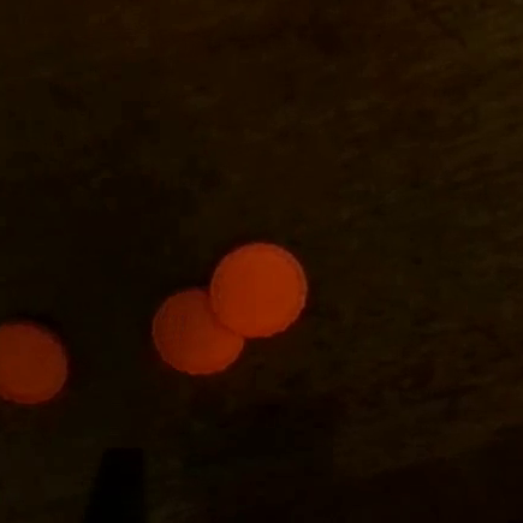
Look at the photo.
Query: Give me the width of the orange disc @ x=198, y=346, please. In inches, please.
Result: Just about 1.3in.
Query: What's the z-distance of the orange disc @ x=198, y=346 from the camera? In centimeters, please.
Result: About 30.6cm from the camera.
